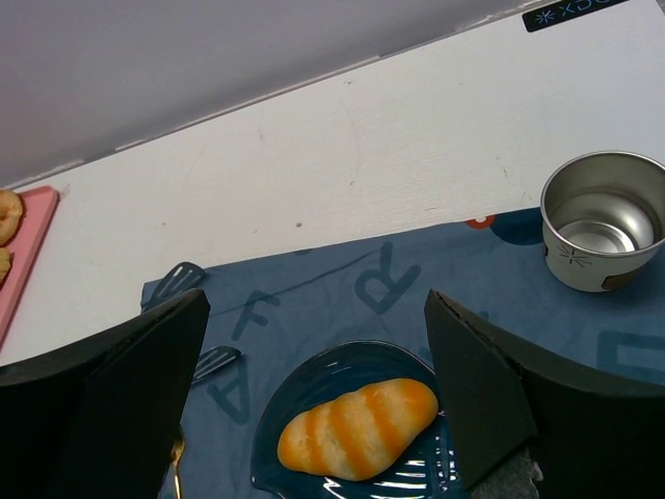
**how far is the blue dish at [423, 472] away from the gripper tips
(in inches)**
8 inches

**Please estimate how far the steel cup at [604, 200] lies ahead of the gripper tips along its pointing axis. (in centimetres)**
14 centimetres

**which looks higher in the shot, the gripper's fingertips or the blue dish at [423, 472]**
the gripper's fingertips

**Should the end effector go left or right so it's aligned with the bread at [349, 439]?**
right

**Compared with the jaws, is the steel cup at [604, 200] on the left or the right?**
right

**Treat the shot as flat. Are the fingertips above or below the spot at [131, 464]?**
above

